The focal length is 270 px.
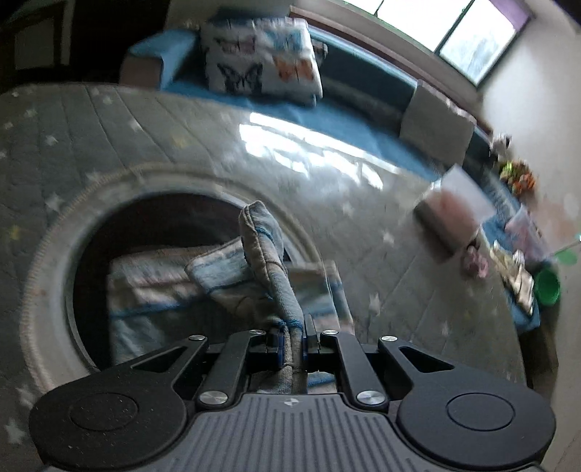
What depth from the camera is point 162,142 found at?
0.32 metres

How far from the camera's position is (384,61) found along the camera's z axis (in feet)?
5.15

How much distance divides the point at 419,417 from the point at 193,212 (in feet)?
0.93

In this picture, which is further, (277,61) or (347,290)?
(277,61)

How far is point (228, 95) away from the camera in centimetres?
109.0

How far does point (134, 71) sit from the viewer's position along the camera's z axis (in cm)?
77.7

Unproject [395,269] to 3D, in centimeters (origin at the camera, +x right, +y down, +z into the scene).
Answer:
(13.9, 2.0, 35.0)

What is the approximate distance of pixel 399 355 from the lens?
0.267 ft

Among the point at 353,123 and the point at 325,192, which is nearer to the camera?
the point at 325,192

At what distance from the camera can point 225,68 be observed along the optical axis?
104.8 centimetres

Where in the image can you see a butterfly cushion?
(261, 61)

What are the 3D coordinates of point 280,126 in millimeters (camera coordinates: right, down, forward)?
(-24, -229, 444)

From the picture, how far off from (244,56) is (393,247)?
1.24 m

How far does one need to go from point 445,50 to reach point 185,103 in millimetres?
2744

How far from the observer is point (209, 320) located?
0.633 ft

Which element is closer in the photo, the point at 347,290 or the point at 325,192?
the point at 347,290

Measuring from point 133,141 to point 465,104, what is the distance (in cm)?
295.4

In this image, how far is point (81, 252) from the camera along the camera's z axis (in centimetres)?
20.5

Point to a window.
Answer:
(453, 25)
